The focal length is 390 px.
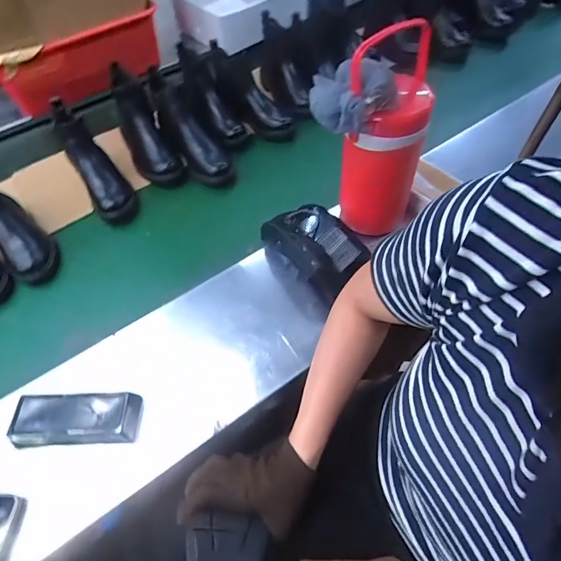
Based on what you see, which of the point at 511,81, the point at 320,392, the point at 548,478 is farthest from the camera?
the point at 511,81

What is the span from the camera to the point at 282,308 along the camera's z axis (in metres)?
0.651

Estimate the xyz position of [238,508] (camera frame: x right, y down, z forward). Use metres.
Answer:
(-0.046, 0.250, 0.432)

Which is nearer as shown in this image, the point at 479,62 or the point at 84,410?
the point at 84,410

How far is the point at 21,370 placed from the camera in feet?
2.216

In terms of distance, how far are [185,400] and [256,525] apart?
0.214m

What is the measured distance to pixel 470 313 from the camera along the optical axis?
0.255 metres

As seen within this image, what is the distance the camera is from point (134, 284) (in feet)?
2.441

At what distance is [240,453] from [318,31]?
38.85 inches

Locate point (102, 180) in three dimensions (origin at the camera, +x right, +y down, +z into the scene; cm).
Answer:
(-35.5, -20.0, 78.3)

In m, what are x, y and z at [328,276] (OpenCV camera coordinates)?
(0.071, -0.005, 0.583)

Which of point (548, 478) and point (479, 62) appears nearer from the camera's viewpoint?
point (548, 478)

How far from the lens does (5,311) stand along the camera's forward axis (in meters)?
0.714

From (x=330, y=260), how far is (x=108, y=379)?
1.246ft

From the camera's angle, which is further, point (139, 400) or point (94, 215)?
point (94, 215)

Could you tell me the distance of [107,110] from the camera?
39.71 inches

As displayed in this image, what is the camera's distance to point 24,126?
100.4 centimetres

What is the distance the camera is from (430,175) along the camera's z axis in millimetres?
701

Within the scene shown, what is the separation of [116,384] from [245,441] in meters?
0.214

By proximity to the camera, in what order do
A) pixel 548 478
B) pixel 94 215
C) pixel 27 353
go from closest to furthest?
pixel 548 478 → pixel 27 353 → pixel 94 215

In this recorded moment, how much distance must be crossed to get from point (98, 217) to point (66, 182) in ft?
0.735

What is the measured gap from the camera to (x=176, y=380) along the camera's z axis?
59.5cm

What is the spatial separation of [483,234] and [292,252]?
376 mm
